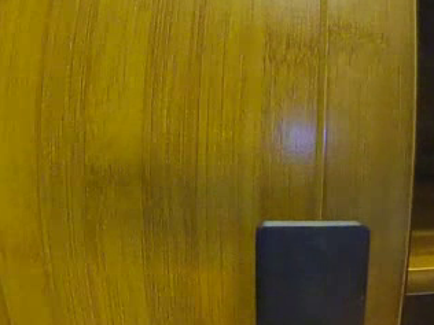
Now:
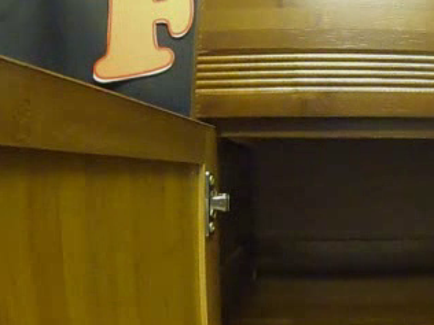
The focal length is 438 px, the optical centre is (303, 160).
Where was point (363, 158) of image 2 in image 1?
hidden
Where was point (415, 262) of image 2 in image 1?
hidden
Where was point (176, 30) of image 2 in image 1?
out of view
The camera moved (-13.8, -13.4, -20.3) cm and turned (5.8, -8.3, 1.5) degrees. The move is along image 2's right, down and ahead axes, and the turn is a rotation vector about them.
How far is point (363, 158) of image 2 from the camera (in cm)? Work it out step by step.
In image 1: hidden, so can't triangulate
Depth by eye ≈ 69.7 cm
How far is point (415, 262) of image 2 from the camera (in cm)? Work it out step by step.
In image 1: hidden, so can't triangulate
Depth by eye ≈ 70.3 cm
